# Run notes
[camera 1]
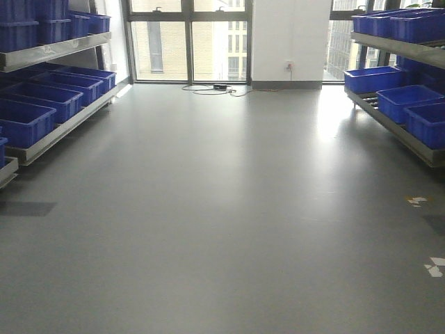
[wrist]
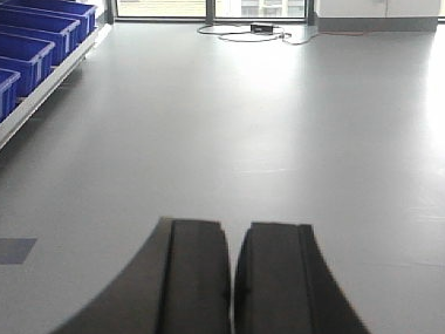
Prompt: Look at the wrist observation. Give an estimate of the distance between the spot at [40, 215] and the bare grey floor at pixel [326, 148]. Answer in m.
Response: As the crow flies, the spot at [40, 215] to the bare grey floor at pixel [326, 148] is 1.18 meters.

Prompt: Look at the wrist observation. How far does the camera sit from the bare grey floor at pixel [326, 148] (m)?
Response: The z-distance from the camera to the bare grey floor at pixel [326, 148] is 2.44 meters.

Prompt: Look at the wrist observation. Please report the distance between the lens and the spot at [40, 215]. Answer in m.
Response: The spot at [40, 215] appears at a camera distance of 1.93 meters.

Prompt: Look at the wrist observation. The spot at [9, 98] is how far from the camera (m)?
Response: The photo places the spot at [9, 98] at a depth of 2.16 meters.

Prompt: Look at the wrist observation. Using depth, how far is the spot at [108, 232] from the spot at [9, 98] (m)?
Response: As the crow flies, the spot at [108, 232] to the spot at [9, 98] is 0.72 meters.

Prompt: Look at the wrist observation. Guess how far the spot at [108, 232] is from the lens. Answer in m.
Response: The depth at the spot at [108, 232] is 1.83 meters.

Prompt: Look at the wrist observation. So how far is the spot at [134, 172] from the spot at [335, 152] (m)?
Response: The vector from the spot at [134, 172] to the spot at [335, 152] has a length of 0.83 meters.

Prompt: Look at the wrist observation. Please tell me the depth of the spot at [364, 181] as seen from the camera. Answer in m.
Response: The camera's distance to the spot at [364, 181] comes out to 2.16 meters.

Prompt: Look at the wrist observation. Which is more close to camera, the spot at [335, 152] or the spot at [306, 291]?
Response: The nearer to the camera, of the spot at [335, 152] and the spot at [306, 291], is the spot at [306, 291].

